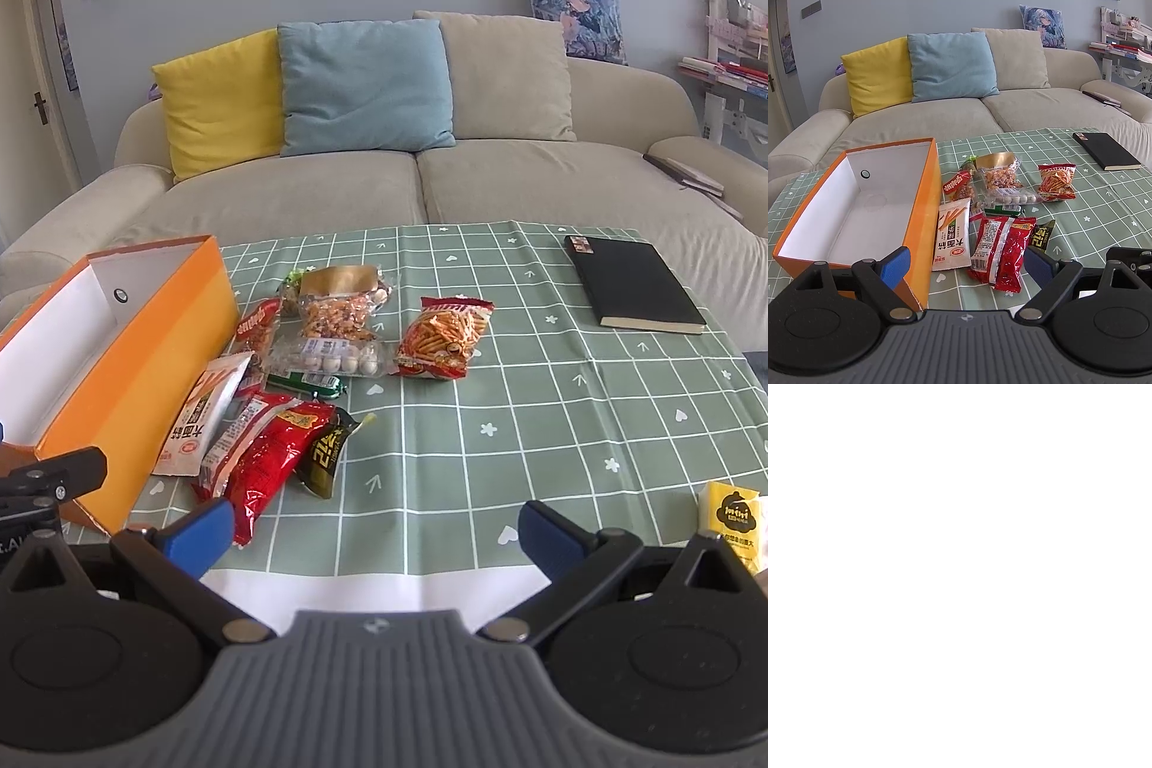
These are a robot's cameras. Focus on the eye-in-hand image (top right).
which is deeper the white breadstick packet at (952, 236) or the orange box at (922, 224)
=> white breadstick packet
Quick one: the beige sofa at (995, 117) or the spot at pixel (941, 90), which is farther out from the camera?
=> spot at pixel (941, 90)
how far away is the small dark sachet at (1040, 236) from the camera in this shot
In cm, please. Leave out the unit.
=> 30.7
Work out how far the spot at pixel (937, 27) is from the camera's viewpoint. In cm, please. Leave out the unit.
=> 114.1
